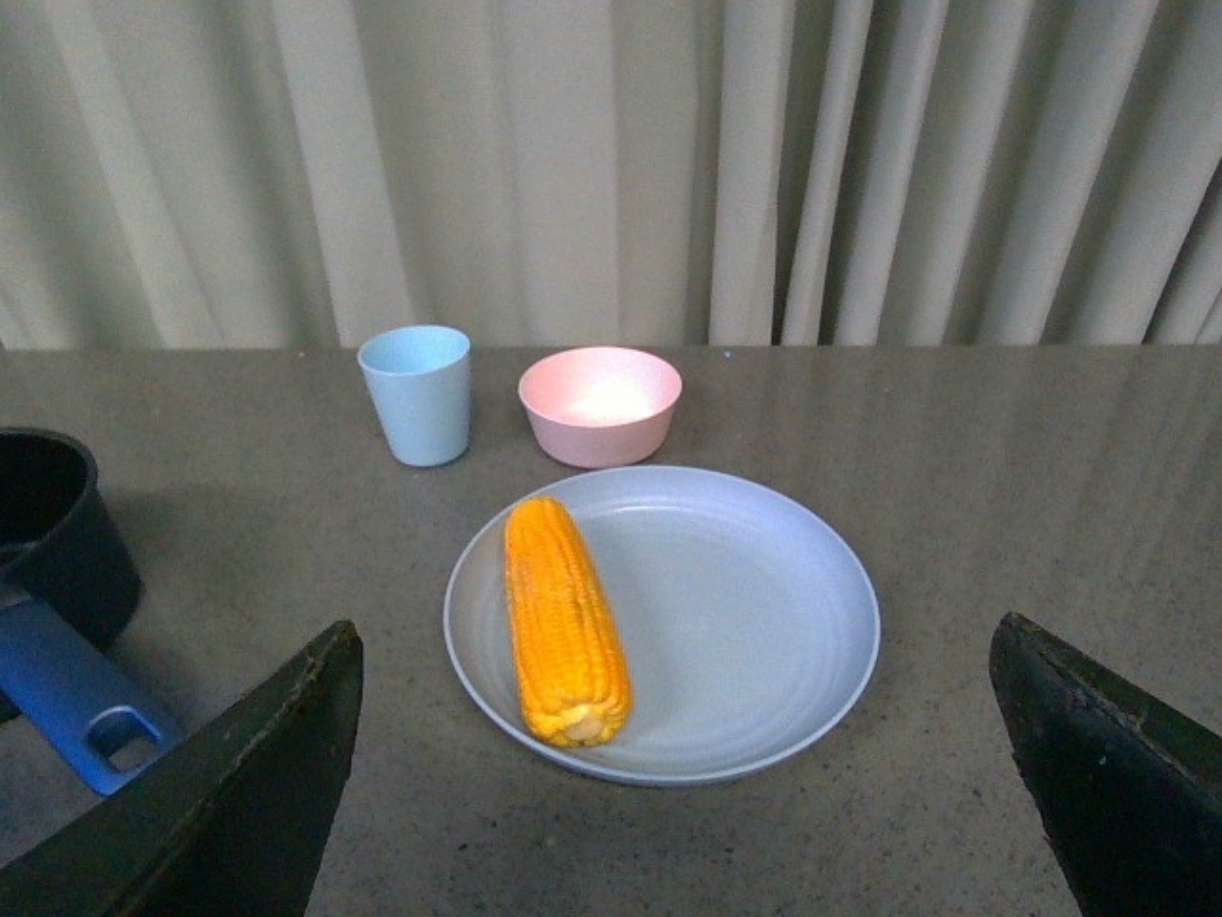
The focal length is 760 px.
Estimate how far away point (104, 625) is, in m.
0.404
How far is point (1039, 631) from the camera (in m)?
0.093
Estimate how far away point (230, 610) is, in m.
0.429
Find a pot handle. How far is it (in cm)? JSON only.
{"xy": [67, 696], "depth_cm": 27.0}
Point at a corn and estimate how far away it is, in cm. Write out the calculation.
Location: (564, 616)
Edge pixels: (508, 631), (611, 614)
Size in the image = √((611 − 508)² + (631 − 614)²) = 104 px
True size ≈ 5.1 cm
Depth = focal length × true size ÷ size in the image = 760 × 5.1 ÷ 104 = 37.3 cm
